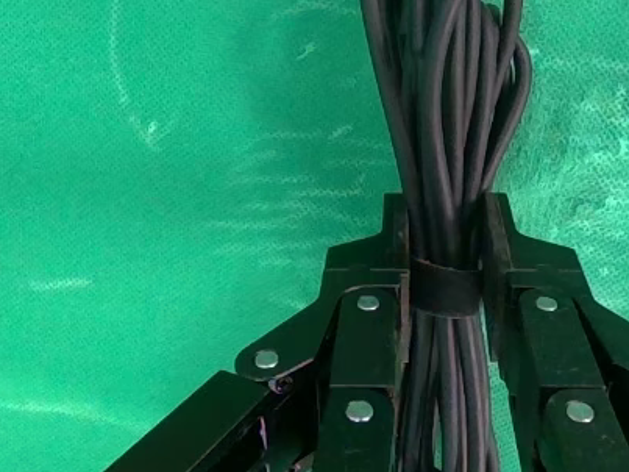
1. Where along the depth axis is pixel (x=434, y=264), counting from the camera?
about 15.3 cm
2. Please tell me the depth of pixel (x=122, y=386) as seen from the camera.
about 21.4 cm
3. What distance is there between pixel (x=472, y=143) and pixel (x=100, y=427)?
about 14.5 cm
